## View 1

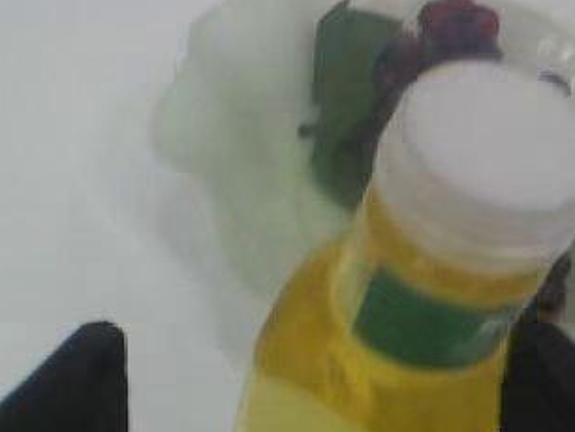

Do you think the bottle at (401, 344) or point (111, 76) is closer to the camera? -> The bottle at (401, 344).
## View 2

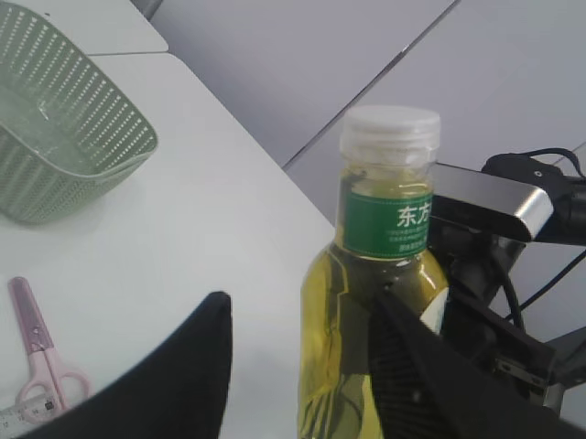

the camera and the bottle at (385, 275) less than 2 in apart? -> No.
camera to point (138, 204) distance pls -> ~20.8 in.
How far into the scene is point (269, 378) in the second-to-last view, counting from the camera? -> ~9.1 in.
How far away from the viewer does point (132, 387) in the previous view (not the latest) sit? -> ~13.7 in.
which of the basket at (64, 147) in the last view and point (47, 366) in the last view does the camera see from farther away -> The basket at (64, 147) in the last view.
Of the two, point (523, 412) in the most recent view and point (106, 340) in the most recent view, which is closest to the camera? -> Point (523, 412) in the most recent view.
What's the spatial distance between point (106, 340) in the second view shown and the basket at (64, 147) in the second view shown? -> ~8.7 in.
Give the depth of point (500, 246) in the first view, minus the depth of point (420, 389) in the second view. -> 3.5 in.
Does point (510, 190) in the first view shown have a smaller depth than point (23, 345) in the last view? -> Yes.
